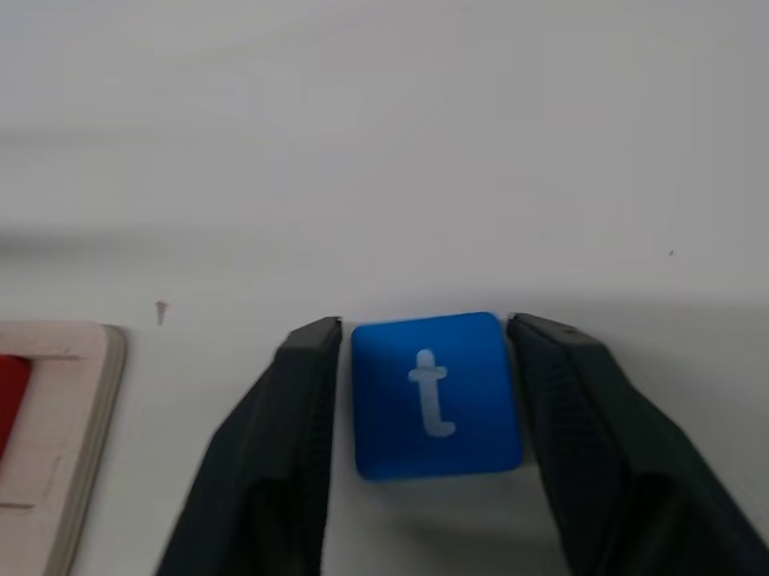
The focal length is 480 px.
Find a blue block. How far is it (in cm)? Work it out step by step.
Position in the image: (434, 399)
Edge pixels: (354, 402), (512, 390)
Apparent size = sqrt((512 - 354)^2 + (402 - 390)^2) = 158 px
Actual size ≈ 3.3 cm
Depth = focal length * actual size / apparent size = 480 * 3.3 / 158 = 10.0 cm
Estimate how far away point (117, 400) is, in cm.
12.1
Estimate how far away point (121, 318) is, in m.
0.129
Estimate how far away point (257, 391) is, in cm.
7.3
